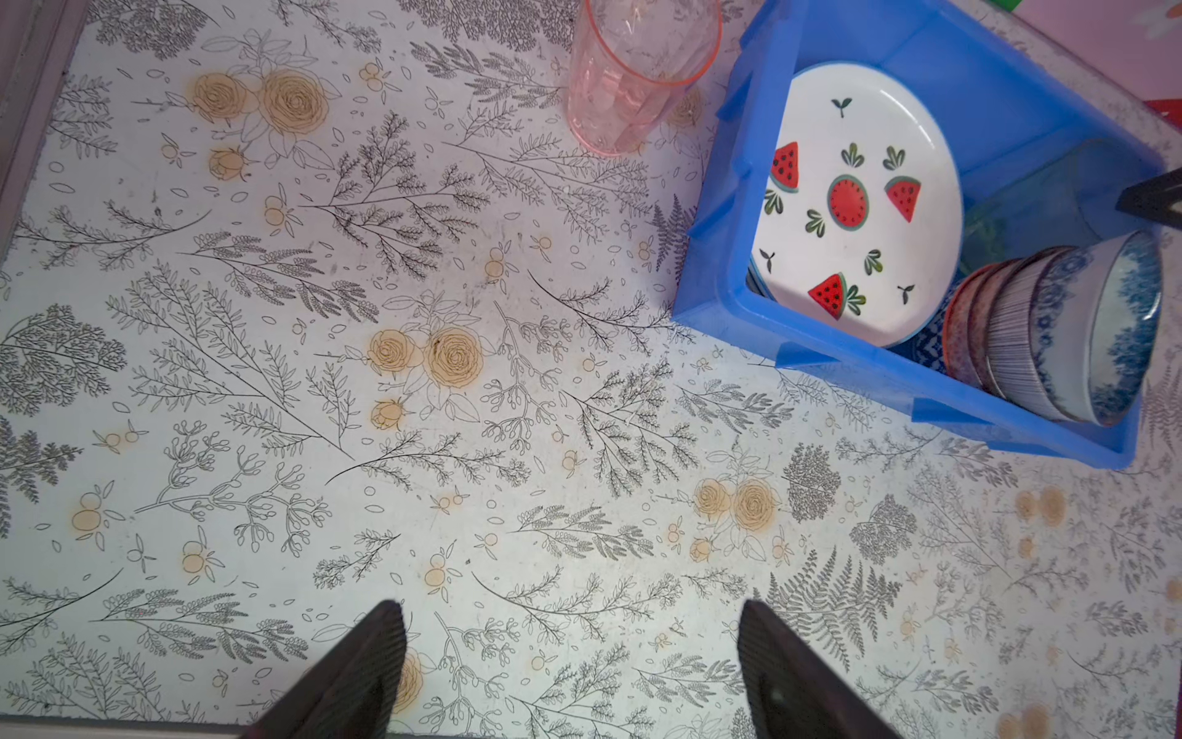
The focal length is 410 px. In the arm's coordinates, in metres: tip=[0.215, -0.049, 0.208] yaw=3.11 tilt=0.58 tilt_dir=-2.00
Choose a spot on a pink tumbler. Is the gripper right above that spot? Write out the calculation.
Pink tumbler: at (639, 84)
Spot straight below the gripper: (498, 485)
Gap right in the image ≈ 0.068 m
Gap up in the image ≈ 0.218 m
Image right, in the arm's axes = (cos(yaw), sin(yaw)) = (cos(3.11), sin(3.11)) = (-1.000, 0.032)
Image up, in the arm's axes = (-sin(yaw), cos(yaw)) = (-0.032, -1.000)
Move = gap right × image right + gap up × image up = 0.068 × (-1.000, 0.032) + 0.218 × (-0.032, -1.000) = (-0.075, -0.216) m
Goal = tip + move = (0.215, -0.049) + (-0.075, -0.216) = (0.140, -0.265) m
Length of the move = √((-0.075)² + (-0.216)²) = 0.229 m
Lined up (within 0.02 m)? 0.229 ≥ 0.02, so no
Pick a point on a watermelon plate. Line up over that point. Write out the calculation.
Watermelon plate: at (857, 199)
Spot straight below the gripper: (498, 485)
Gap right in the image ≈ 0.280 m
Gap up in the image ≈ 0.208 m
Image right, in the arm's axes = (cos(yaw), sin(yaw)) = (cos(3.11), sin(3.11)) = (-1.000, 0.032)
Image up, in the arm's axes = (-sin(yaw), cos(yaw)) = (-0.032, -1.000)
Move = gap right × image right + gap up × image up = 0.280 × (-1.000, 0.032) + 0.208 × (-0.032, -1.000) = (-0.287, -0.199) m
Goal = tip + move = (0.215, -0.049) + (-0.287, -0.199) = (-0.072, -0.248) m
Length of the move = √((-0.287)² + (-0.199)²) = 0.349 m
Lined up already (within 0.02 m)? 0.349 ≥ 0.02, so no
